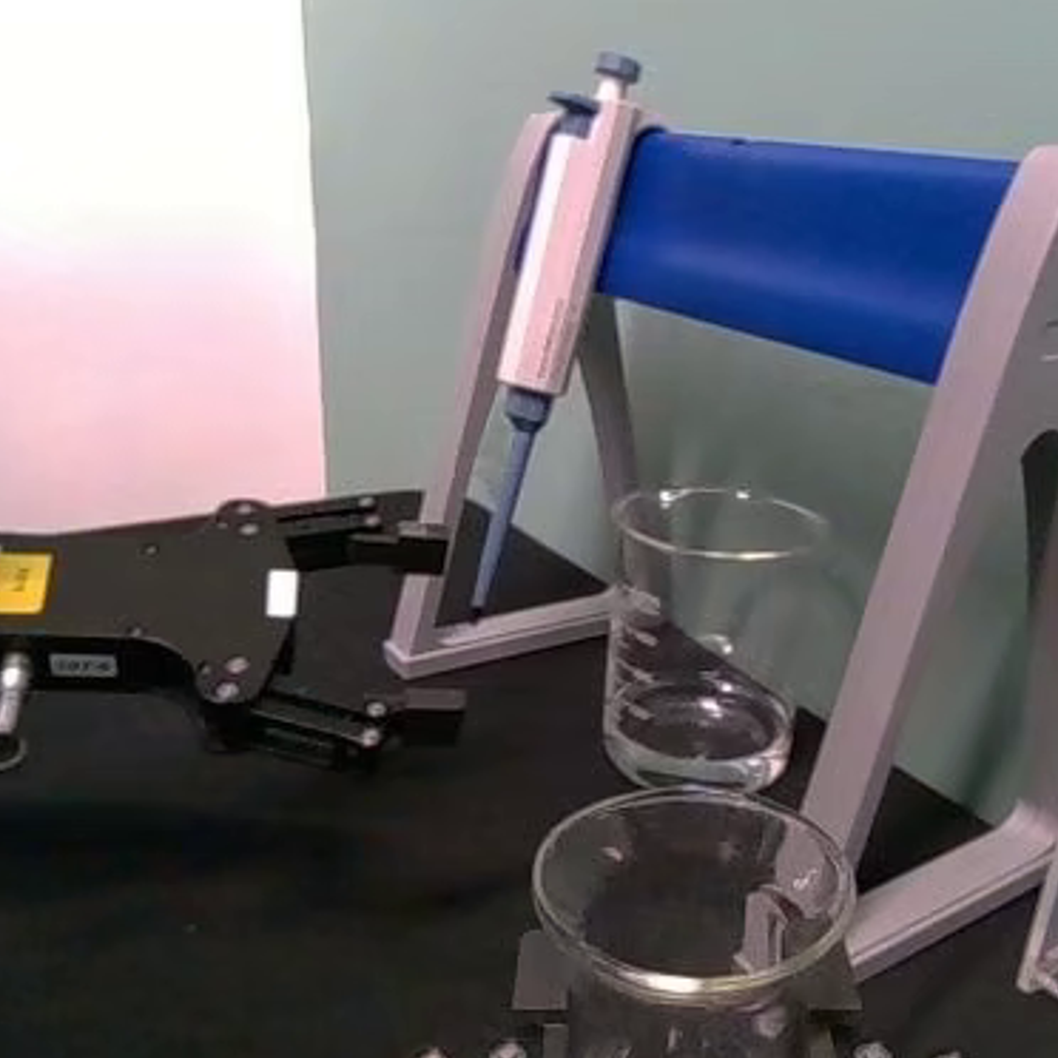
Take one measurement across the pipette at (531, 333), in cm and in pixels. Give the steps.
True span ≈ 2.9 cm
Edges: (508, 329), (575, 342)
Span in pixels = √((575 - 508)² + (342 - 329)²) = 68 px
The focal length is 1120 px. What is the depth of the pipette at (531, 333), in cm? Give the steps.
Depth = focal length · true span / span in pixels = 1120 · 2.9 / 68 = 47.8 cm
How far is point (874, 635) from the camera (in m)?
0.351
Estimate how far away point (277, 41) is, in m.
0.948
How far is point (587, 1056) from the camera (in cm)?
15.3
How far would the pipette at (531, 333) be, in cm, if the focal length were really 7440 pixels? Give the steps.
Depth = focal length · true span / span in pixels = 7440 · 2.9 / 68 = 317.3 cm
